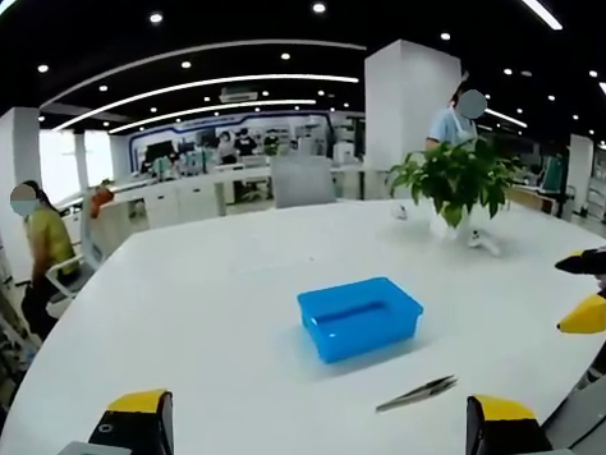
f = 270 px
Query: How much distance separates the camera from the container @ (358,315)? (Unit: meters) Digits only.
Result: 0.44
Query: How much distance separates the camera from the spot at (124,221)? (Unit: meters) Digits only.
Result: 3.02
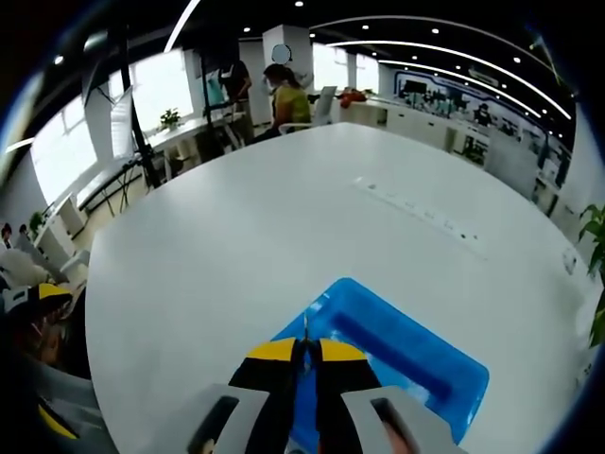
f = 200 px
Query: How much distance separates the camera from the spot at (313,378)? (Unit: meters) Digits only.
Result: 0.14
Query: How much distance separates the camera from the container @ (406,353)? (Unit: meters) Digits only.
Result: 0.14
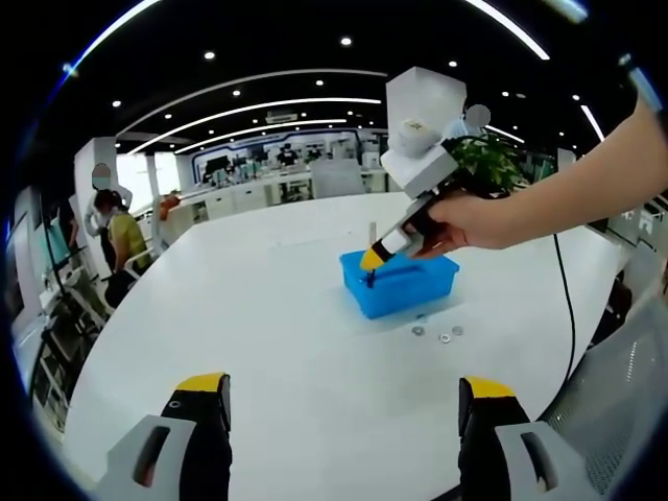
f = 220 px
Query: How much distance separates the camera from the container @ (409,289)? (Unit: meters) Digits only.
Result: 0.30
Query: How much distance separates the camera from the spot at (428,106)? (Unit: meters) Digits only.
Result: 2.27
